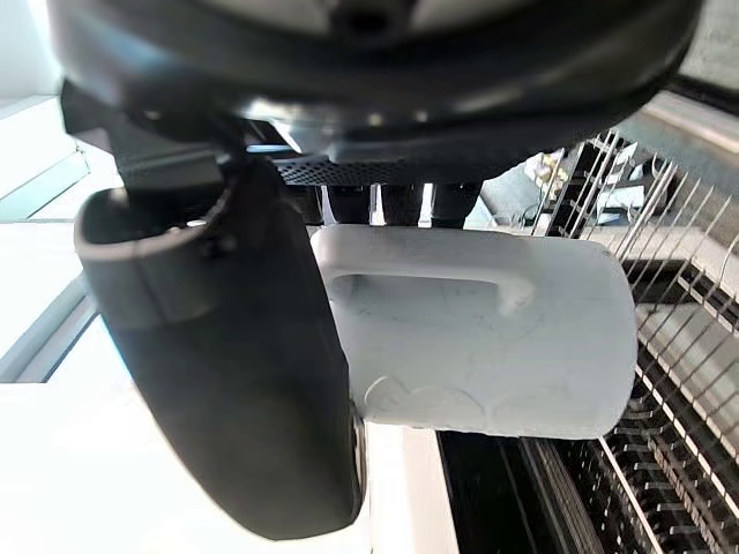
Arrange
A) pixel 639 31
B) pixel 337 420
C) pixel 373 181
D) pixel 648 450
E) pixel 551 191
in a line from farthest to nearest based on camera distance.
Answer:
1. pixel 551 191
2. pixel 648 450
3. pixel 373 181
4. pixel 337 420
5. pixel 639 31

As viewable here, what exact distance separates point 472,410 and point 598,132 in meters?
0.07

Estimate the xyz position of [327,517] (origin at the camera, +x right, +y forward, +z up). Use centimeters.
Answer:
(-1.0, 7.2, -4.8)

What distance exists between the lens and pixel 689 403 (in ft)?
1.50

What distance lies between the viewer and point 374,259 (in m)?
0.09

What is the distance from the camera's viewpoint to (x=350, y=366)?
3.83 inches

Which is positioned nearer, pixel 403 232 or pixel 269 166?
pixel 269 166

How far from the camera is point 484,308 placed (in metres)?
0.10

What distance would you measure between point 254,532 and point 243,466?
0.02m

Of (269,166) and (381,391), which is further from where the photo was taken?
(381,391)

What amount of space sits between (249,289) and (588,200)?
0.68 meters

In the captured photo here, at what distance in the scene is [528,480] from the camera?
1.259 feet

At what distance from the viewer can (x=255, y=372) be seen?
0.06 m

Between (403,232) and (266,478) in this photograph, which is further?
(403,232)

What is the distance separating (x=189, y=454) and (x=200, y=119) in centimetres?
5.3

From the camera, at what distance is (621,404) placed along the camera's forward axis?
0.10m

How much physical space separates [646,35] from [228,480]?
0.10 meters

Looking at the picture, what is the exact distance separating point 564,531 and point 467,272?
0.40 meters

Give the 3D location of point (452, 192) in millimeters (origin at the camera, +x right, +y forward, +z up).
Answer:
(25, 116, 30)

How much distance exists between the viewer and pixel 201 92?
0.05 meters

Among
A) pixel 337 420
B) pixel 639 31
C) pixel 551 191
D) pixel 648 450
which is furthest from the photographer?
pixel 551 191

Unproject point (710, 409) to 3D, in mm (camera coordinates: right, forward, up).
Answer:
(438, 449, -164)

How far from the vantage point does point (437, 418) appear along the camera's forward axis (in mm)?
102
